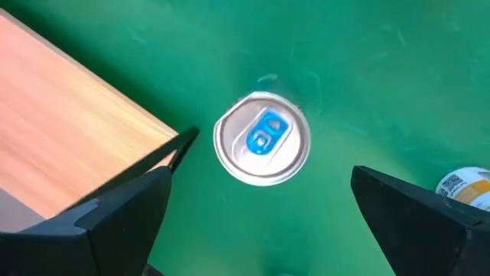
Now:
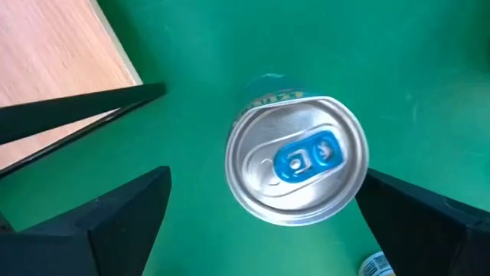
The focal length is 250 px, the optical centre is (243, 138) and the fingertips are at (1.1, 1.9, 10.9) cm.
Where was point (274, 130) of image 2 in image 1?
[238, 127]
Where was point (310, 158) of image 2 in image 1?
[267, 133]
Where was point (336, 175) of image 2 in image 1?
[298, 135]
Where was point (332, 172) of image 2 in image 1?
[287, 134]
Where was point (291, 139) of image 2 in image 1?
[250, 127]
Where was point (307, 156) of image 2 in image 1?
[265, 132]
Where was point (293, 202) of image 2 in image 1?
[281, 165]
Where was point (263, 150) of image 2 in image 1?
[239, 142]
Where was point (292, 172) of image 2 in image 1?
[262, 147]
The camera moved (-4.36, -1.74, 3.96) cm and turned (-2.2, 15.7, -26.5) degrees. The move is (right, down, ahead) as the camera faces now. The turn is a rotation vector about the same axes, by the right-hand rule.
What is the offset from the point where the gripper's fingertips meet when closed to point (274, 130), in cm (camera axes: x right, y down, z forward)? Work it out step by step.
Same point in image 1: (238, 127)
Lens distortion: small
Without the rotation = (238, 127) rotated by (2.2, -15.7, 26.5) degrees = (178, 100)
Shift in x = 178 - 274 = -96 px
Pixels from centre = 178 - 243 = -65 px
Depth = (focal length * move right - pixels from centre * move ahead) / shift = (250 * (-4.36) - (-65) * 3.96) / (-96) = (-1090 - (-257.4)) / (-96) = -832.6 / (-96) = 8.7 cm
Right of the camera = (x - centre x) * depth / focal length = (274 - 243) * 8.7 / 250 = 1.1 cm
Down from the camera = (y - centre y) * depth / focal length = (130 - 138) * 8.7 / 250 = -0.3 cm
From the fingertips = (right, down, depth) - fingertips = (1.1, -0.3, 8.7) - (1.1, 1.9, 10.9) = (0.0, -2.2, -2.2) cm
Between the fingers? no
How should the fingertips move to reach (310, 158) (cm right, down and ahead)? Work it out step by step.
Same point in image 1: (267, 133)
Lens distortion: small
Without the rotation = (267, 133) rotated by (2.2, -15.7, 26.5) degrees = (202, 119)
Shift in x = 202 - 310 = -108 px
Pixels from centre = 202 - 243 = -41 px
Depth = (focal length * move right - pixels from centre * move ahead) / shift = (250 * (-4.36) - (-41) * 3.96) / (-108) = (-1090 - (-162.36)) / (-108) = -927.64 / (-108) = 8.6 cm
Right of the camera = (x - centre x) * depth / focal length = (310 - 243) * 8.6 / 250 = 2.3 cm
Down from the camera = (y - centre y) * depth / focal length = (158 - 138) * 8.6 / 250 = 0.7 cm
From the fingertips = (right, down, depth) - fingertips = (2.3, 0.7, 8.6) - (1.1, 1.9, 10.9) = (1.2, -1.2, -2.3) cm
Between the fingers? no
